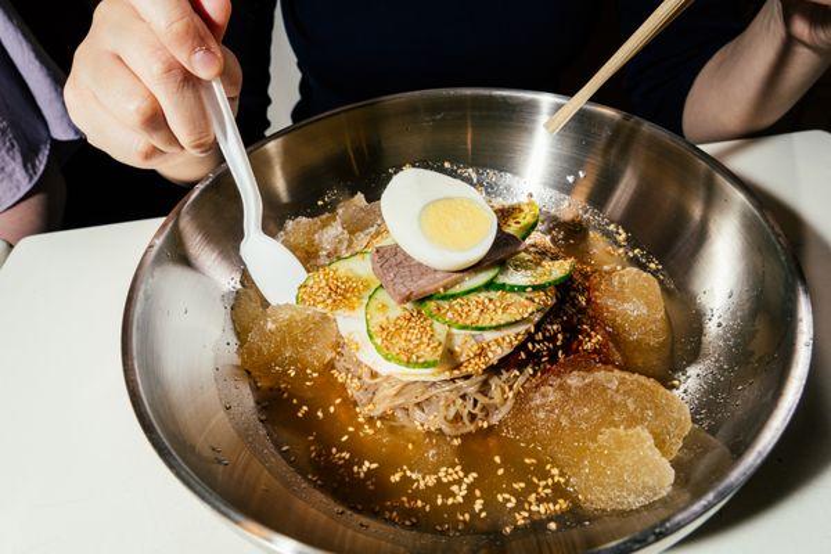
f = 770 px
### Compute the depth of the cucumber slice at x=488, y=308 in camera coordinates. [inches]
Approx. 13.7 inches.

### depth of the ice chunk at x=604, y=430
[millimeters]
Approx. 321 millimeters.

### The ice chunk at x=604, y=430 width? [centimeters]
Approx. 5.9 centimeters.

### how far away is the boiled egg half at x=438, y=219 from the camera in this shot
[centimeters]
Approx. 35.0 centimeters.

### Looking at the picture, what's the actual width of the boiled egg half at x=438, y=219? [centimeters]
Approx. 4.0 centimeters.

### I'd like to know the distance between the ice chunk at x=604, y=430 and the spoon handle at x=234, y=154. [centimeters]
Approx. 21.2 centimeters.

